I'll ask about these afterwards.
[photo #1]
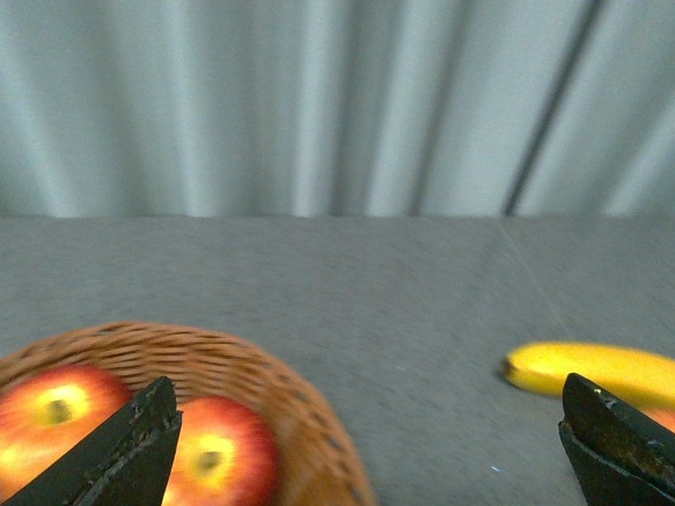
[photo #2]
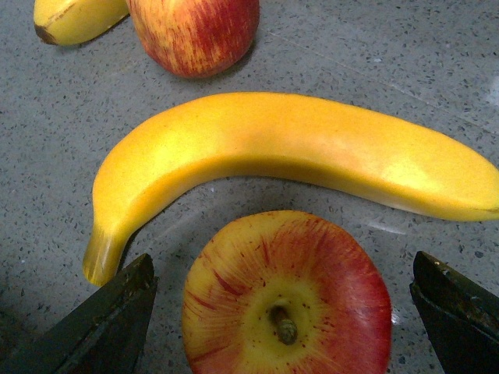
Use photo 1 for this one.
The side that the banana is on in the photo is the right.
